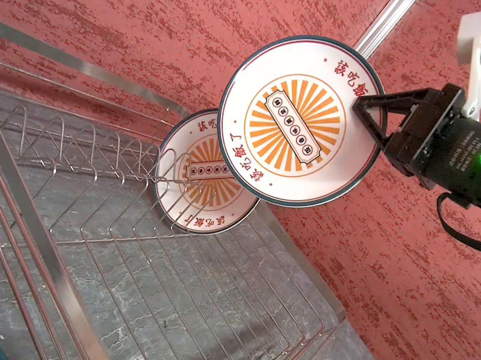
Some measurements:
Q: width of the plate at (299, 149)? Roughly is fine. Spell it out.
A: six inches
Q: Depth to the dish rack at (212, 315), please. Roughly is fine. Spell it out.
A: sixteen inches
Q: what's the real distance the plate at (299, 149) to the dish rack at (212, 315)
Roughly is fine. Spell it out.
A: nine inches
